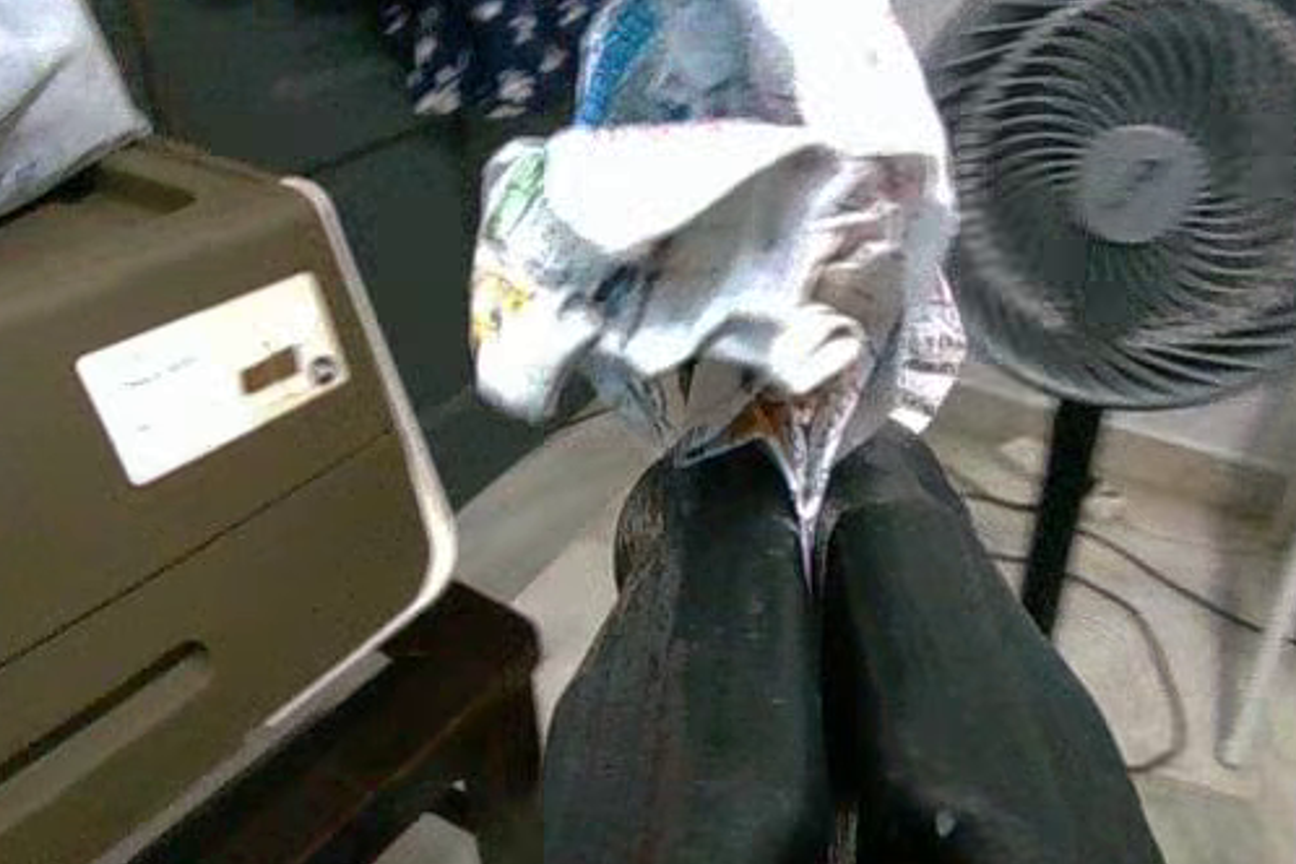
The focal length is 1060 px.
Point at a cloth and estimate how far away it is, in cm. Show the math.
Position in the image: (724, 243)
Edge pixels: (503, 152), (943, 152)
Size in the image = 943 - 503 = 440 px
True size ≈ 3.2 cm
Distance from the camera = focal length · true size / size in the image = 1060 · 3.2 / 440 = 7.7 cm
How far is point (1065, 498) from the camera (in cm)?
74.9
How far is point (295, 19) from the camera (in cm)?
93.4
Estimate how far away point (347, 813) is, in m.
0.493
